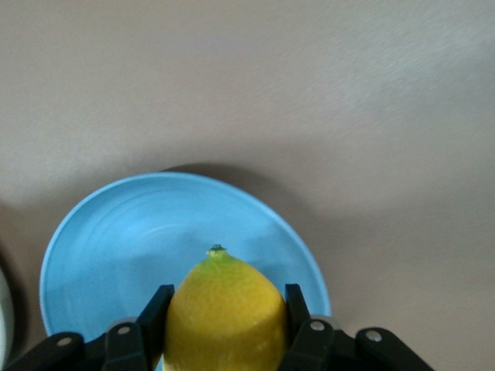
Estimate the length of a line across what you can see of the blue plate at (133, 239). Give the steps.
Real span ≈ 17.8 cm
Opposite edges: (42, 265), (298, 237)
Span in pixels = √((298 - 42)² + (265 - 237)²) = 258 px
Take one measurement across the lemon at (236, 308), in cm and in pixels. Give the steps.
Real span ≈ 5.0 cm
Opposite edges: (168, 308), (285, 308)
Span in pixels = 285 - 168 = 117 px
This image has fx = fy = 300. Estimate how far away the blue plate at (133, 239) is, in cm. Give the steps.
Distance from the camera = focal length × real span / span in pixels = 300 × 17.8 / 258 = 20.7 cm
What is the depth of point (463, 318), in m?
0.20
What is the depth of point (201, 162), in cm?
20.6
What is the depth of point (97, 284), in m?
0.22
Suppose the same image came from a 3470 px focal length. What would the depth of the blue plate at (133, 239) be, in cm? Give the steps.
Distance from the camera = focal length × real span / span in pixels = 3470 × 17.8 / 258 = 239.4 cm
